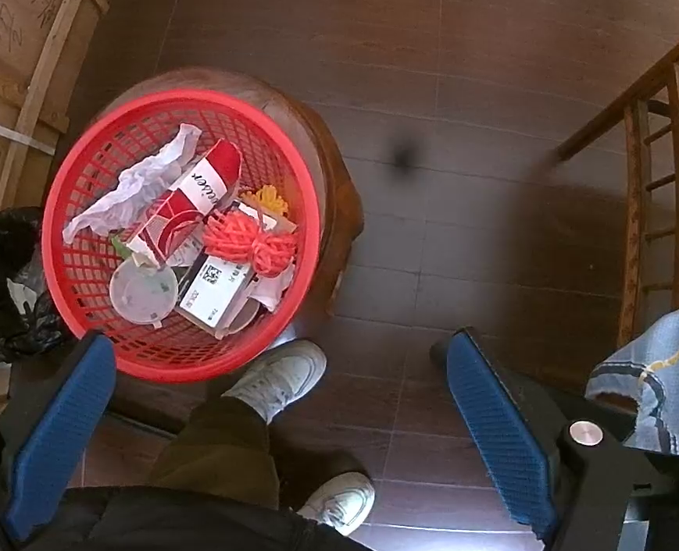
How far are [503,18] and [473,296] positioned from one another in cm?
63.7

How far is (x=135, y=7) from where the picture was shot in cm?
94.2

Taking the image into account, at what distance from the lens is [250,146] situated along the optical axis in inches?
14.64

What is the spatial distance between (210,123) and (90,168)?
0.105m

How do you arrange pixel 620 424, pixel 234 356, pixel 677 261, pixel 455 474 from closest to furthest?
pixel 620 424, pixel 234 356, pixel 677 261, pixel 455 474

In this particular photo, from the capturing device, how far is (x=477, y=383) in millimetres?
103

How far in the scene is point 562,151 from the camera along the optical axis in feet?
2.979

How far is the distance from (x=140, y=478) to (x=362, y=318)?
1.865 ft

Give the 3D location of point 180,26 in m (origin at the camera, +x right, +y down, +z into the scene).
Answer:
(-0.353, -0.561, 0.940)

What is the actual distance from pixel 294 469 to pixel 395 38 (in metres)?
0.910

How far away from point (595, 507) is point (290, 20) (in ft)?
3.513

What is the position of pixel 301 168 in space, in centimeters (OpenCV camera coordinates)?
(-2.5, -7.2, 31.9)

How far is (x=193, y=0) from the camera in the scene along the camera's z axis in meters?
0.943

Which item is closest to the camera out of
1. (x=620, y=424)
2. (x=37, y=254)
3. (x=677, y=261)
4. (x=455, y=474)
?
(x=620, y=424)

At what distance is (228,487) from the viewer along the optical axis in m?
0.404

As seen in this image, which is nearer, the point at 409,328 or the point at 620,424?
the point at 620,424

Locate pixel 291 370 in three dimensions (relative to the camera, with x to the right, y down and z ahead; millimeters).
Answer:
(-81, 167, 830)

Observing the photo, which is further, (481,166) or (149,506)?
(481,166)

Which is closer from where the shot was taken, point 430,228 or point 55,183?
point 55,183

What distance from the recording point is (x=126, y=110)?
318mm

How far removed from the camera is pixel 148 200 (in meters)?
0.368

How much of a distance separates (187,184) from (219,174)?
0.104 feet

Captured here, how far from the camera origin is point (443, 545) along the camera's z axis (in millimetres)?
868
